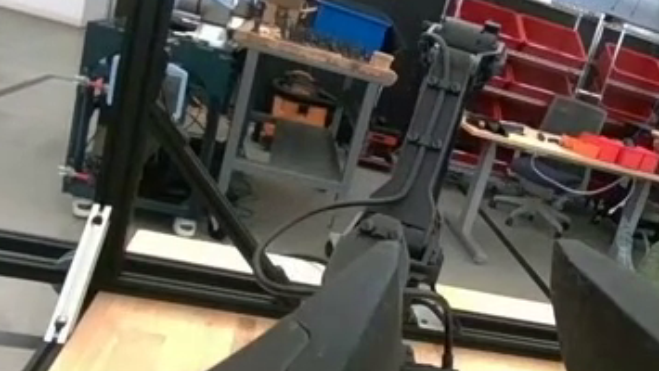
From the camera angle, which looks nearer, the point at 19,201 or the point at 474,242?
the point at 19,201

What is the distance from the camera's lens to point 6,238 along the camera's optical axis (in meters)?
0.78

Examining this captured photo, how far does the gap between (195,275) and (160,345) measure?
0.14 metres

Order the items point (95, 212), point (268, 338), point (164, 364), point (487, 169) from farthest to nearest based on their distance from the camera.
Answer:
point (487, 169) > point (95, 212) > point (164, 364) > point (268, 338)

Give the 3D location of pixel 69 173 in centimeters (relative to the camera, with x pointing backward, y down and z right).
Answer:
(-286.5, -5.8, -114.3)

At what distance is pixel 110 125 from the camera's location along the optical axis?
0.69 meters

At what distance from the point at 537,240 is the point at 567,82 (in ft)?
4.24

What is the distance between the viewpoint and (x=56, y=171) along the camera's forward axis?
10.361 feet

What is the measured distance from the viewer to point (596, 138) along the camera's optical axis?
3.27 m

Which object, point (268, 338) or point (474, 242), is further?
point (474, 242)

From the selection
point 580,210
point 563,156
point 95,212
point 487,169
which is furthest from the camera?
point 580,210

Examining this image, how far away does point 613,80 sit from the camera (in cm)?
433.6

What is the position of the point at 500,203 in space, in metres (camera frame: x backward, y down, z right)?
(-4.178, 0.127, 1.223)

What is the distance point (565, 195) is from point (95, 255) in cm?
380.2

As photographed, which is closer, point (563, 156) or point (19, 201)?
point (19, 201)

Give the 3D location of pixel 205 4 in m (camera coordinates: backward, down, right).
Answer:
(-2.618, -0.771, -0.518)

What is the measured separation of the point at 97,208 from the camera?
709 mm

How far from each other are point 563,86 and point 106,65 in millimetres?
3142

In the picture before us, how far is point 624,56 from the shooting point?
436.6 centimetres

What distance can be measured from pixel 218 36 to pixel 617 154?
2.21 meters

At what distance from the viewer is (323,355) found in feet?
0.22

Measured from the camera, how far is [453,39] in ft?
2.06

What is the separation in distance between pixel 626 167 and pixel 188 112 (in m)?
2.29
